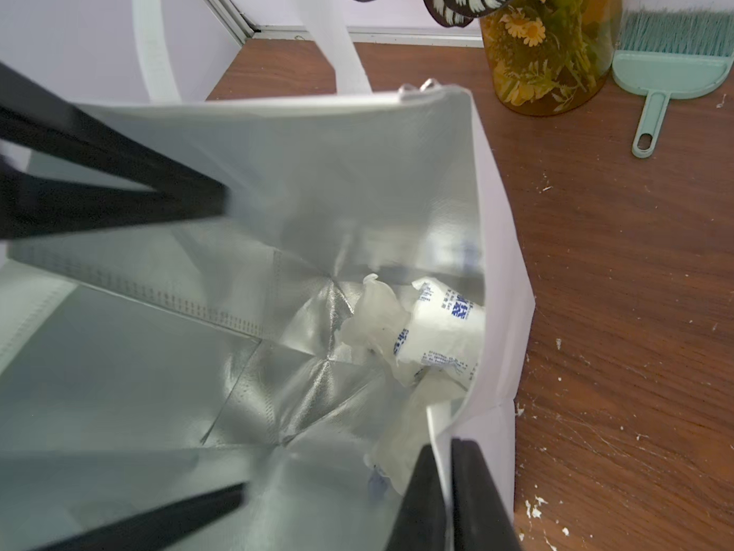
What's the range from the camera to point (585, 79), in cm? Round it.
35 centimeters
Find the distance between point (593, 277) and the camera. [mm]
305 millimeters
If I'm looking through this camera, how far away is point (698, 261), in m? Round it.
0.27 meters
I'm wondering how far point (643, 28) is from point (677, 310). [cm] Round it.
32 centimeters
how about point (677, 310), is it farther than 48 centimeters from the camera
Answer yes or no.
no
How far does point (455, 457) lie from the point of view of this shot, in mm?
82 millimeters
